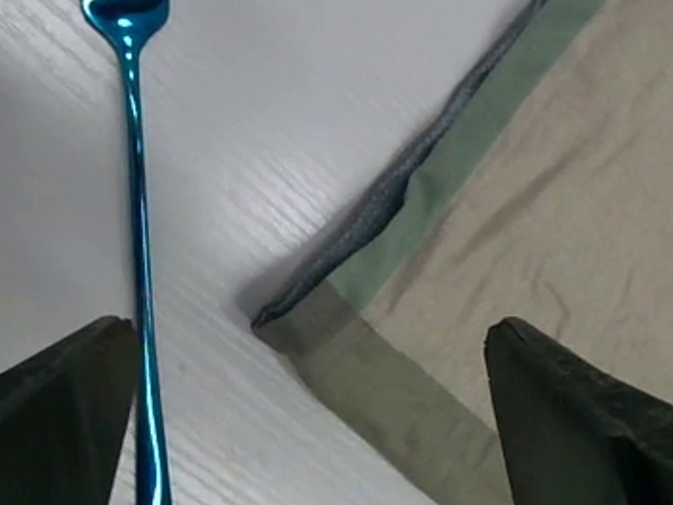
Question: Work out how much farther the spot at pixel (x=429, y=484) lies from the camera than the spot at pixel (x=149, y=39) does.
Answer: 2.8 inches.

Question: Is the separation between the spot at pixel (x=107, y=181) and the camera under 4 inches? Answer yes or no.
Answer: no

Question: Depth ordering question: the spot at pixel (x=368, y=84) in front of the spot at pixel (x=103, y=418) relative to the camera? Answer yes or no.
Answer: no

